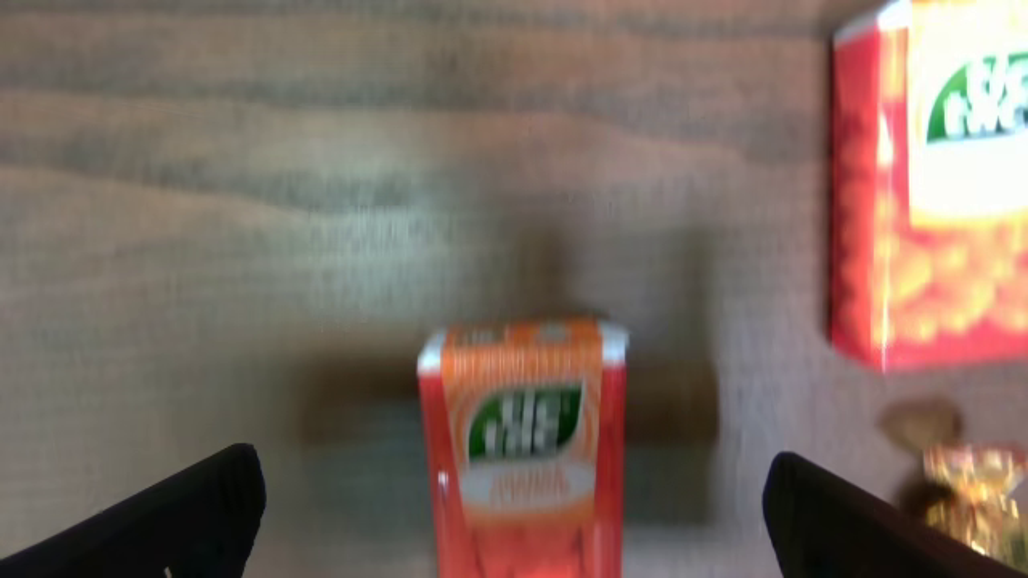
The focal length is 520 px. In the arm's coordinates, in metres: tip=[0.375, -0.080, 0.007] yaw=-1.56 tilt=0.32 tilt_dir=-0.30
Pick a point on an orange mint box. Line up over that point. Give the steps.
Orange mint box: pixel (522, 379)
Going straight down, the gripper lands at: (504, 482)
Error right in the image ≈ 0.003 m
Error up in the image ≈ 0.021 m
Image right, in the arm's axes = (cos(yaw), sin(yaw)) = (cos(-1.56), sin(-1.56)) = (0.011, -1.000)
Image up, in the arm's axes = (-sin(yaw), cos(yaw)) = (1.000, 0.011)
Move = error right × image right + error up × image up = 0.003 × (0.011, -1.000) + 0.021 × (1.000, 0.011) = (0.021, -0.003) m
Target = tip + move = (0.375, -0.080) + (0.021, -0.003) = (0.396, -0.083) m
Length of the move = √(0.021² + (-0.003)²) = 0.021 m
Lined up to begin with (within 0.02 m)? 0.021 ≥ 0.02, so no
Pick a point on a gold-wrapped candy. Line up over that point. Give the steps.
Gold-wrapped candy: pixel (980, 471)
Going straight down, the gripper lands at: (504, 482)
Error right in the image ≈ 0.094 m
Error up in the image ≈ 0.000 m
Image right, in the arm's axes = (cos(yaw), sin(yaw)) = (cos(-1.56), sin(-1.56)) = (0.011, -1.000)
Image up, in the arm's axes = (-sin(yaw), cos(yaw)) = (1.000, 0.011)
Move = error right × image right + error up × image up = 0.094 × (0.011, -1.000) + 0.000 × (1.000, 0.011) = (0.001, -0.094) m
Target = tip + move = (0.375, -0.080) + (0.001, -0.094) = (0.376, -0.174) m
Length of the move = √(0.001² + (-0.094)²) = 0.094 m
Lined up to begin with (within 0.02 m)? 0.094 ≥ 0.02, so no
